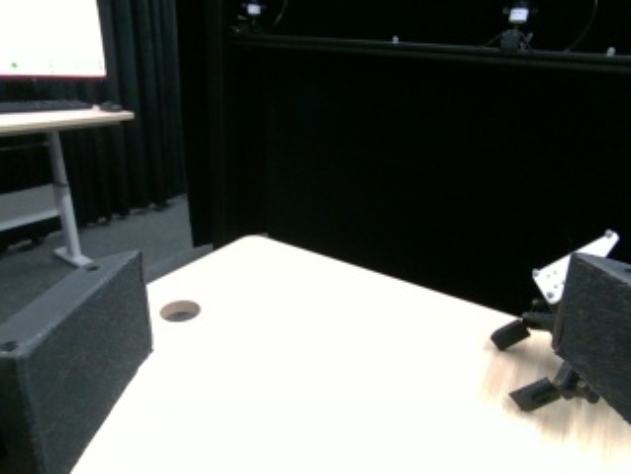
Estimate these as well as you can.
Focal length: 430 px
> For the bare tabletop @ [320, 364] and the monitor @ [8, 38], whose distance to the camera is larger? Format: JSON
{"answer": "monitor"}
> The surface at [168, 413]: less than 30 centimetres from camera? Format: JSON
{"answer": false}
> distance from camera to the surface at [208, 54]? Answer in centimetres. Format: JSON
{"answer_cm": 161.7}
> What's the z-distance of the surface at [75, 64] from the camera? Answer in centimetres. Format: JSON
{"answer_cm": 184.4}
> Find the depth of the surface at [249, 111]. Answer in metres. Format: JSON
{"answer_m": 1.743}
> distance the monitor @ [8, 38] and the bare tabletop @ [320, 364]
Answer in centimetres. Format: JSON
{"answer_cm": 189.1}
